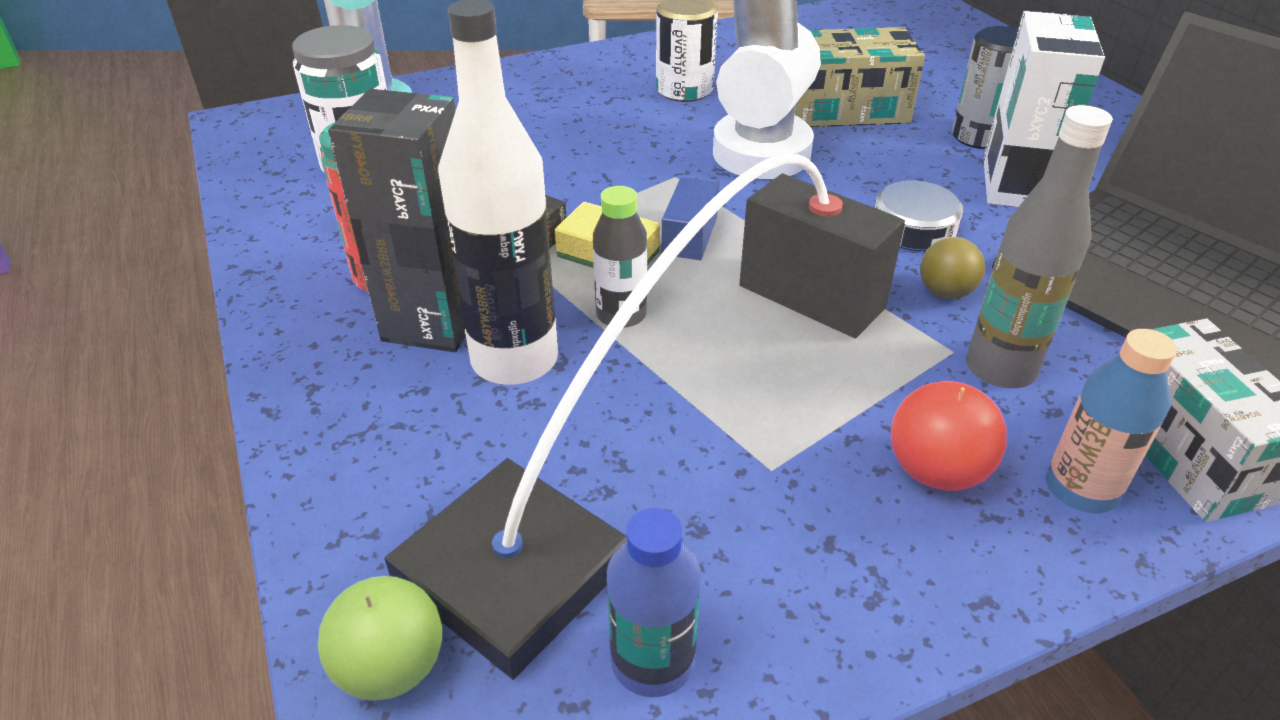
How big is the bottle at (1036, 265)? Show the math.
Real size ≈ 23.4 cm
Endpoints: (997, 386), (1090, 106)
Apparent size = √((1090 − 997)² + (386 − 106)²) = 295 px
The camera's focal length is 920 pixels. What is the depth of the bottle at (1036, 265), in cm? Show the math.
Distance = focal length × real size ÷ apparent size = 920 × 23.4 ÷ 295 = 73.0 cm
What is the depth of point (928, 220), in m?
0.89
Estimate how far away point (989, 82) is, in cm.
101.2
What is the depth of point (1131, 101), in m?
1.16
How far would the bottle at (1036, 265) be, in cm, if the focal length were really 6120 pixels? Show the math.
Distance = focal length × real size ÷ apparent size = 6120 × 23.4 ÷ 295 = 485.5 cm
